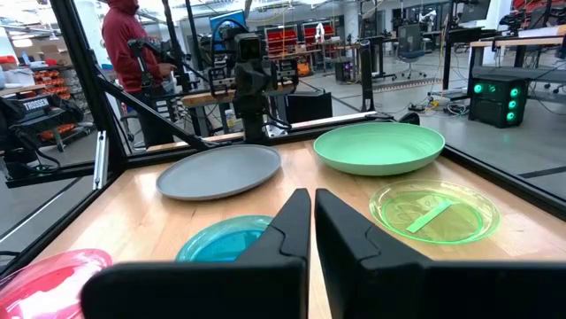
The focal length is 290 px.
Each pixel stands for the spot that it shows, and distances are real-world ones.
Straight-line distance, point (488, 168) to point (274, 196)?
0.346 meters
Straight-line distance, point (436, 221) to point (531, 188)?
0.149 meters
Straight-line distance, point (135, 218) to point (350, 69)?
4.790 meters
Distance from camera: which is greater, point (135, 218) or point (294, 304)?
point (135, 218)
